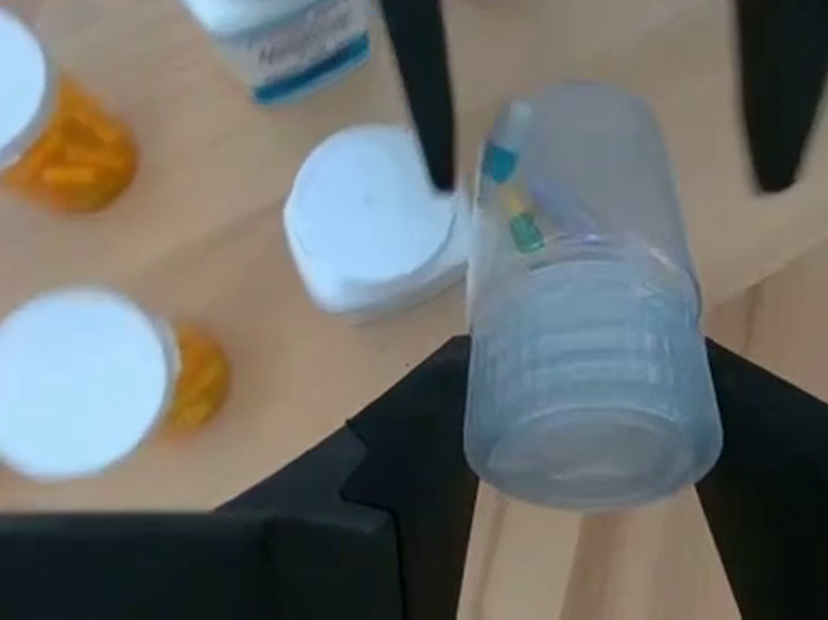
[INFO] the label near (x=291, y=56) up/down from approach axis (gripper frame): 3.8 cm up
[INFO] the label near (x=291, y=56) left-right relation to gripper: left
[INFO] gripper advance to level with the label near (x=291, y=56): 12.9 cm
